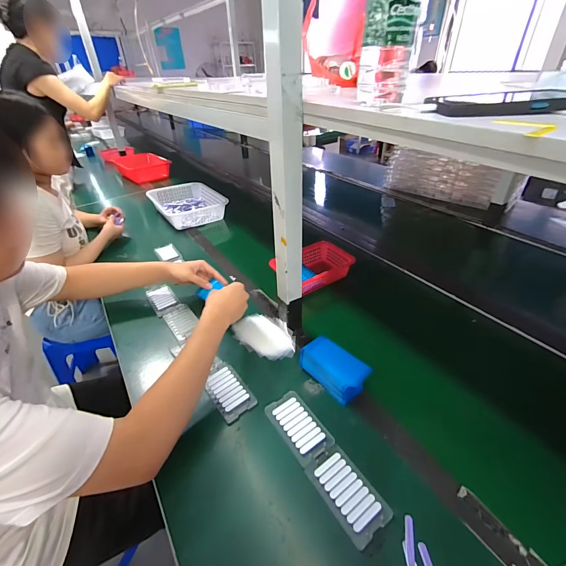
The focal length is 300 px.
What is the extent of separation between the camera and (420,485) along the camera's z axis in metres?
0.457

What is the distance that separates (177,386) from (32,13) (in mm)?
2169

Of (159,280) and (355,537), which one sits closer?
(355,537)

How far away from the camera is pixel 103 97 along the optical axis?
1.595 m

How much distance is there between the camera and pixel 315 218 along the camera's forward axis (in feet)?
4.266

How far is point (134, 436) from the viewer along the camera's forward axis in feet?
1.395

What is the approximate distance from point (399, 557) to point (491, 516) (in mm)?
151

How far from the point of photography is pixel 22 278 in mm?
657

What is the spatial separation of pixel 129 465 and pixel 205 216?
102.8 cm

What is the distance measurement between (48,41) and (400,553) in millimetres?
2515

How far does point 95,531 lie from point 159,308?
18.28 inches

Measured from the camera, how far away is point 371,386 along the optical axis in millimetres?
624

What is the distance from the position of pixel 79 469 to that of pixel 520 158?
1.938 feet

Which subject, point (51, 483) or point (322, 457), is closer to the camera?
point (51, 483)

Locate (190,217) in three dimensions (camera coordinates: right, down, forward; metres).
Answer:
(-0.376, -0.268, 1.228)

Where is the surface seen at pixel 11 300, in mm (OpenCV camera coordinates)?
(-566, 36, 633)

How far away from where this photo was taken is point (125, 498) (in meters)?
0.604

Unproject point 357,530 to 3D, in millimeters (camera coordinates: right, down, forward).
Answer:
(103, 340, 415)

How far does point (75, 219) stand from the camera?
1.097 meters

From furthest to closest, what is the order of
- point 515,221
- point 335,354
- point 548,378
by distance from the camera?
point 515,221, point 548,378, point 335,354

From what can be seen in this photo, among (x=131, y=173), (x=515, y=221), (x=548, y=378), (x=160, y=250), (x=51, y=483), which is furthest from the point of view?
(x=131, y=173)

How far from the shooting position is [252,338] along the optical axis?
2.363ft
